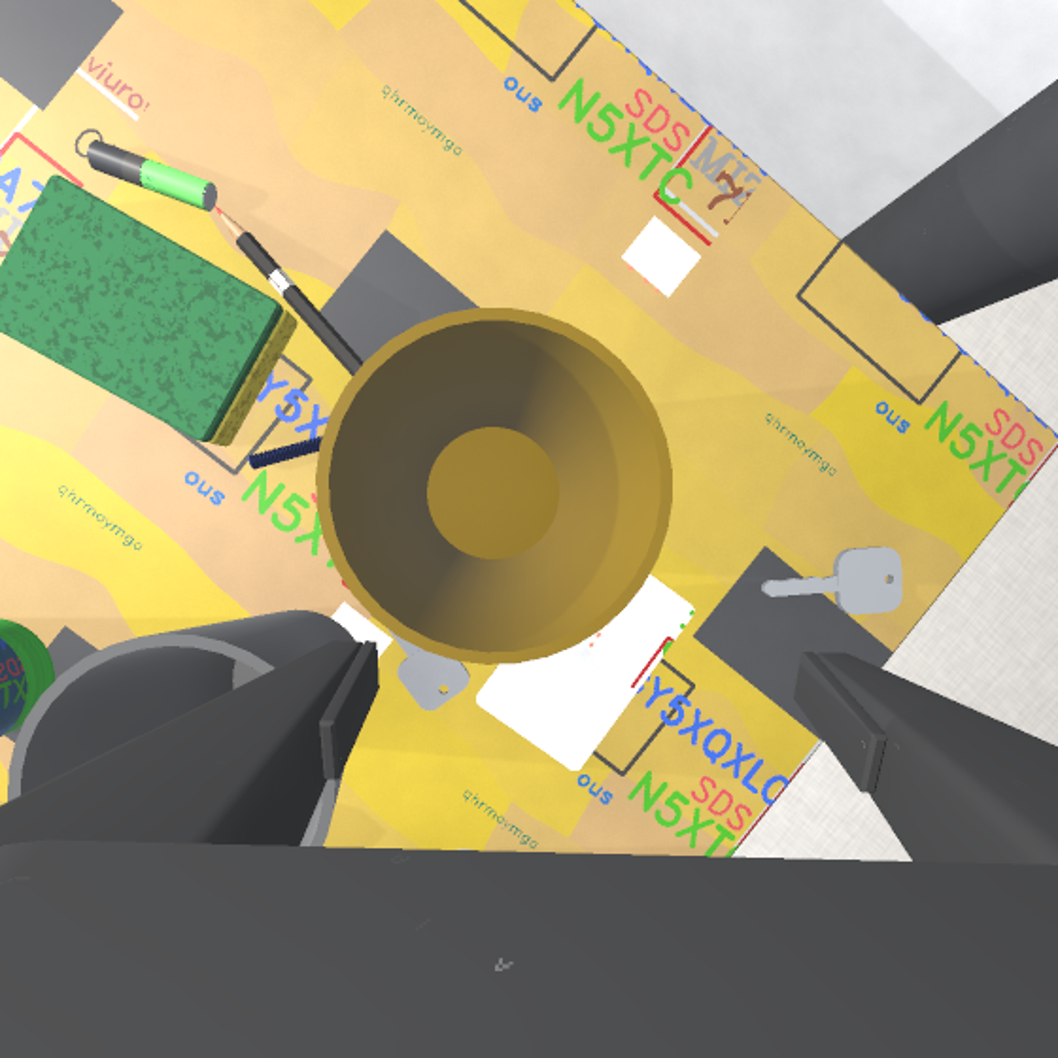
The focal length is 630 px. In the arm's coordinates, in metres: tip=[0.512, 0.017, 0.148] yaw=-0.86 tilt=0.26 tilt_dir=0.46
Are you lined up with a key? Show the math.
Key: pixel (429, 675)
Where the gripper would land: (539, 588)
Offset right in the image ≈ -0.039 m
Offset up in the image ≈ -0.044 m
Image right, in the arm's axes = (cos(yaw), sin(yaw)) = (cos(-0.86), sin(-0.86)) = (0.652, -0.758)
Image up, in the arm's axes = (-sin(yaw), cos(yaw)) = (0.758, 0.652)
Move = offset right × image right + offset up × image up = -0.039 × (0.652, -0.758) + (-0.044) × (0.758, 0.652) = (-0.059, 0.001) m
New position = tip + move = (0.512, 0.017) + (-0.059, 0.001) = (0.453, 0.018) m
Distance to move = √((-0.059)² + 0.001²) = 0.059 m
Lined up (within 0.02 m)? 0.059 ≥ 0.02, so no
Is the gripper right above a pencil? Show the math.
Pencil: pixel (293, 295)
Where the gripper would land: (539, 588)
Offset right in the image ≈ -0.094 m
Offset up in the image ≈ 0.105 m
Image right, in the arm's axes = (cos(yaw), sin(yaw)) = (cos(-0.86), sin(-0.86)) = (0.652, -0.758)
Image up, in the arm's axes = (-sin(yaw), cos(yaw)) = (0.758, 0.652)
Move = offset right × image right + offset up × image up = -0.094 × (0.652, -0.758) + 0.105 × (0.758, 0.652) = (0.018, 0.140) m
New position = tip + move = (0.512, 0.017) + (0.018, 0.140) = (0.530, 0.157) m
Distance to move = √(0.018² + 0.140²) = 0.141 m
Lined up (within 0.02 m)? 0.141 ≥ 0.02, so no
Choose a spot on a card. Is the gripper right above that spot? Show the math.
Card: pixel (586, 677)
Where the gripper would land: (539, 588)
Offset right in the image ≈ 0.025 m
Offset up in the image ≈ -0.046 m
Image right, in the arm's axes = (cos(yaw), sin(yaw)) = (cos(-0.86), sin(-0.86)) = (0.652, -0.758)
Image up, in the arm's axes = (-sin(yaw), cos(yaw)) = (0.758, 0.652)
Move = offset right × image right + offset up × image up = 0.025 × (0.652, -0.758) + (-0.046) × (0.758, 0.652) = (-0.019, -0.049) m
New position = tip + move = (0.512, 0.017) + (-0.019, -0.049) = (0.493, -0.032) m
Distance to move = √((-0.019)² + (-0.049)²) = 0.053 m
Lined up (within 0.02 m)? 0.053 ≥ 0.02, so no
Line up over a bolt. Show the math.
Bolt: pixel (284, 454)
Where the gripper would land: (539, 588)
Offset right in the image ≈ -0.097 m
Offset up in the image ≈ 0.044 m
Image right, in the arm's axes = (cos(yaw), sin(yaw)) = (cos(-0.86), sin(-0.86)) = (0.652, -0.758)
Image up, in the arm's axes = (-sin(yaw), cos(yaw)) = (0.758, 0.652)
Move = offset right × image right + offset up × image up = -0.097 × (0.652, -0.758) + 0.044 × (0.758, 0.652) = (-0.030, 0.102) m
New position = tip + move = (0.512, 0.017) + (-0.030, 0.102) = (0.482, 0.119) m
Distance to move = √((-0.030)² + 0.102²) = 0.106 m
Lined up to begin with (within 0.02 m)? 0.106 ≥ 0.02, so no
